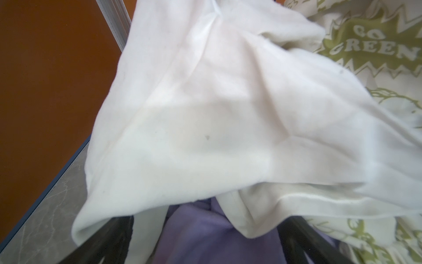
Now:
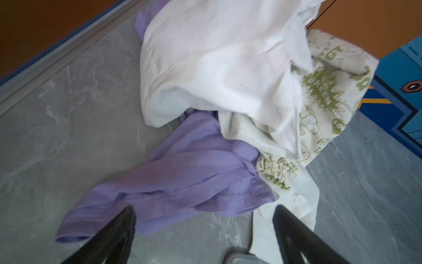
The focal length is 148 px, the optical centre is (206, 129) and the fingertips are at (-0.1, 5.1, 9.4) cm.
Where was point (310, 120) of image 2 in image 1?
[396, 108]
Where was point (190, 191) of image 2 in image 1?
out of view
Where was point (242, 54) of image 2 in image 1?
[177, 89]
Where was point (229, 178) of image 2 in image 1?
out of view
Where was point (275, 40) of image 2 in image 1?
[207, 27]
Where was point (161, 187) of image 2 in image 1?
out of view
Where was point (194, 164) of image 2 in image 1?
out of view
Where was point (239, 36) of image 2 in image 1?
[159, 68]
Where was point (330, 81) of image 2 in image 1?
[380, 20]
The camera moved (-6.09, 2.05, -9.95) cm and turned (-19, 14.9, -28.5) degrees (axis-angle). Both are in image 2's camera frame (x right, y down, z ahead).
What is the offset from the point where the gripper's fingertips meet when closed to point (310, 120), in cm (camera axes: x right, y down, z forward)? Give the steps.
In image 1: (396, 108)
Lens distortion: small
Without the rotation = (396, 108) rotated by (19, -14.9, 28.5) degrees = (320, 135)
Shift in y = 135 − 120 = 15 px
Pixels from centre = 135 − 129 = 6 px
Depth = (focal length × move down − pixels from centre × move ahead) ÷ shift = (148 × 2.05 − 6 × (-9.95)) ÷ 15 = (303.4 − (-59.7)) ÷ 15 = 363.1 ÷ 15 = 24.2 cm
Right of the camera = (x − centre x) × depth ÷ focal length = (310 − 206) × 24.2 ÷ 148 = 17.0 cm
Down from the camera = (y − centre y) × depth ÷ focal length = (120 − 129) × 24.2 ÷ 148 = -1.5 cm
Offset = (right, down, depth) − fingertips = (17.0, -1.5, 24.2) − (-0.1, 5.1, 9.4) = (17.1, -6.6, 14.8) cm
If I closed now, would that point be between the fingertips? no
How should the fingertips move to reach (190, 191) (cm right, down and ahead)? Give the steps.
In image 1: out of view, so can't triangulate
Depth by eye ≈ 18.3 cm
Right of the camera ≈ -2.0 cm
Down from the camera ≈ 7.1 cm
Offset = (right, down, depth) − fingertips = (-2.0, 7.1, 18.3) − (-0.1, 5.1, 9.4) = (-1.9, 2.0, 8.9) cm
If I closed now, would that point be between the fingertips? no
